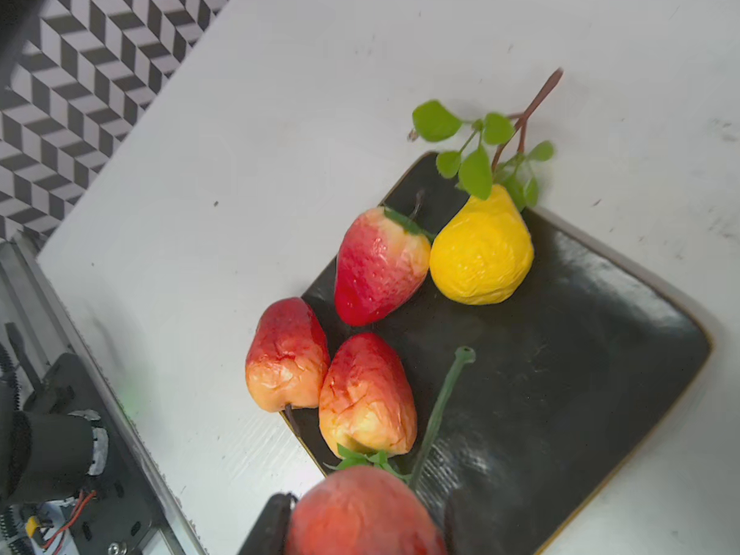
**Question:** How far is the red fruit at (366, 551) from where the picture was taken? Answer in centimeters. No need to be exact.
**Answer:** 7cm

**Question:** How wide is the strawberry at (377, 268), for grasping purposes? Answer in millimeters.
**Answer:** 53mm

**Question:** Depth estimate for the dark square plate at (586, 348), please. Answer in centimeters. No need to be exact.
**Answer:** 22cm

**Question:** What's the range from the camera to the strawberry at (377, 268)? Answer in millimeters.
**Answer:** 250mm

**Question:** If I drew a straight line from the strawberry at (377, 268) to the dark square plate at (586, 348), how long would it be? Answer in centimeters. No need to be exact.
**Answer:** 12cm

